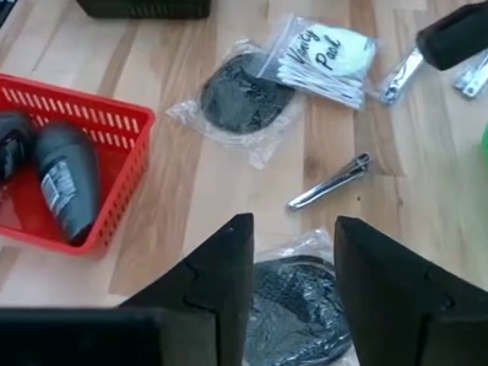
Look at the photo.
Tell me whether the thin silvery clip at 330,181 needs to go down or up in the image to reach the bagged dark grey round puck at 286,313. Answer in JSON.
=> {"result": "down"}
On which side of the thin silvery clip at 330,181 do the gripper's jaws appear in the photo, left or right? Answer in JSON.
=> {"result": "left"}
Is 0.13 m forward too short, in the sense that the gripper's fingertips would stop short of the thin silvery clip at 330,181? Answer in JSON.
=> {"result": true}
